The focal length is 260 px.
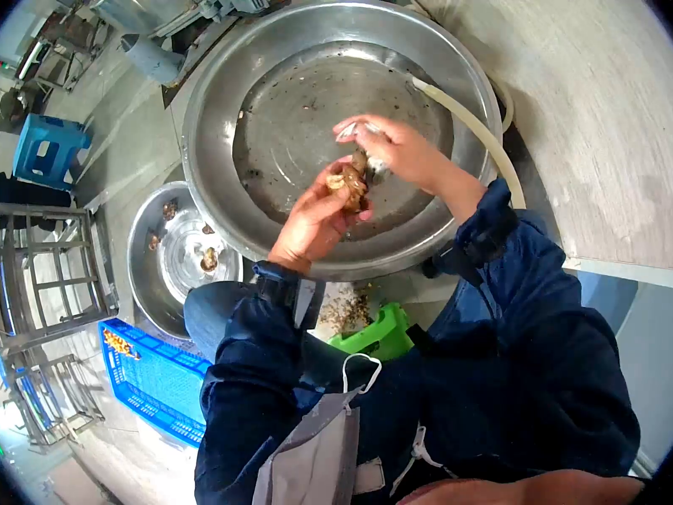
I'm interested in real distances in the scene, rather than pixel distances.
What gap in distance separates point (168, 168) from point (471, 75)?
1.112 m

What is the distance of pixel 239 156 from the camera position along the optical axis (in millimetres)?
643

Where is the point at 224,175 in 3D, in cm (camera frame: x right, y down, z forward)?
(-28.4, -19.3, 59.4)

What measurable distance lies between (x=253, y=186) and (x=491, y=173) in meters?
0.580

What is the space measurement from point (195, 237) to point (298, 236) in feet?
2.248

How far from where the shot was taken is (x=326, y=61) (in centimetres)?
59.9

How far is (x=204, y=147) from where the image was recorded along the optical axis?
55.0 centimetres

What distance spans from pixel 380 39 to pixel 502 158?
0.495m

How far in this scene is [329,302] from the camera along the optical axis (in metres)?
0.844

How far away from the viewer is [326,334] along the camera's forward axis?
2.820 ft

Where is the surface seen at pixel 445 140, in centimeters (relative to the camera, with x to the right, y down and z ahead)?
(29.2, -29.5, 60.1)

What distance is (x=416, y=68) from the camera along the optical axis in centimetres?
57.3

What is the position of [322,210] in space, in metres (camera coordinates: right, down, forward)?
(-0.017, -0.051, 0.314)

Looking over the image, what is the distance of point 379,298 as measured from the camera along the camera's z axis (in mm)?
834

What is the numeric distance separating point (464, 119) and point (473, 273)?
36.8 cm

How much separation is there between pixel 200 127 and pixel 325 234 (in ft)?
1.553

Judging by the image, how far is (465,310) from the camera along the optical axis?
0.389 metres

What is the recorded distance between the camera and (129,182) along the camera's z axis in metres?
0.868
